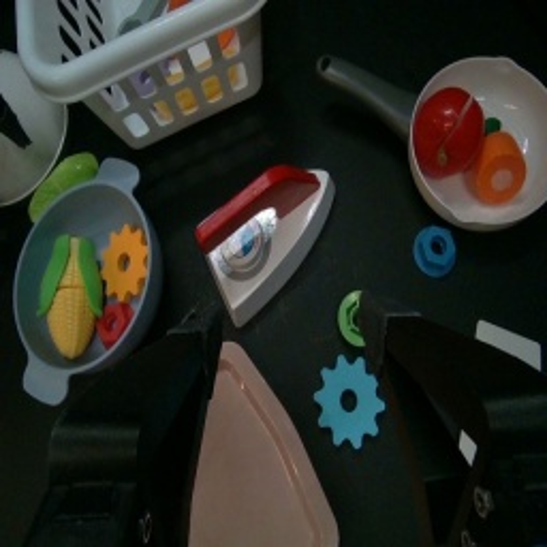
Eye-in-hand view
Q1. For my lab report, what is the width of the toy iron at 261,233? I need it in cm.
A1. 7.5 cm

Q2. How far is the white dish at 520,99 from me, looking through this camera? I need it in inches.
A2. 10.5 in

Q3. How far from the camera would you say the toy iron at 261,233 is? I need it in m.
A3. 0.265 m

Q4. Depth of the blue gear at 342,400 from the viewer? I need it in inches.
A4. 10.1 in

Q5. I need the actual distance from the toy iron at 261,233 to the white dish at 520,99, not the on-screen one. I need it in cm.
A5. 22.3 cm

